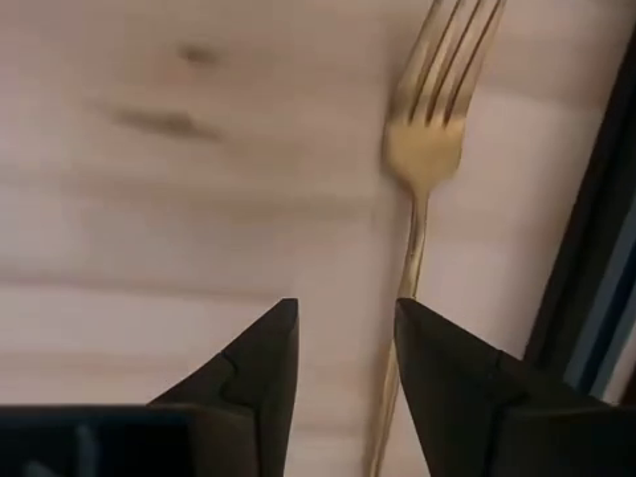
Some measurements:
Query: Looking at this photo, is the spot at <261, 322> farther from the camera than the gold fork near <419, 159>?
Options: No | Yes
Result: No
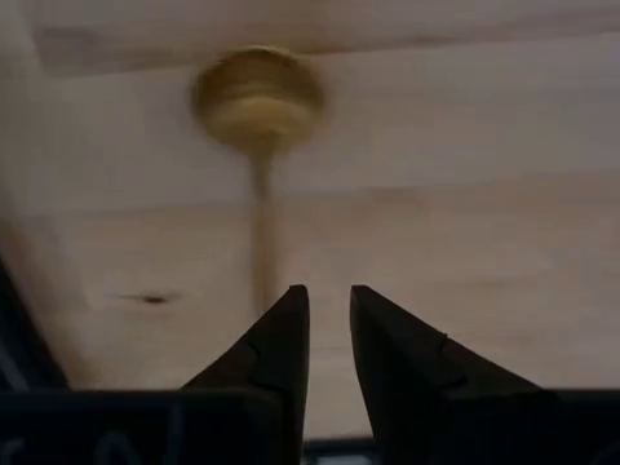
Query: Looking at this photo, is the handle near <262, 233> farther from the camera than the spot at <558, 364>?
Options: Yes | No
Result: No
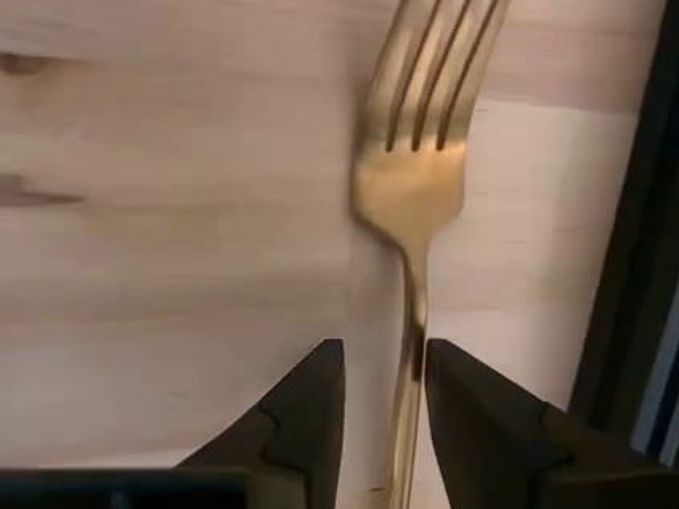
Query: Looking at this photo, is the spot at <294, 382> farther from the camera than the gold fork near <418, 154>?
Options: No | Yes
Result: No
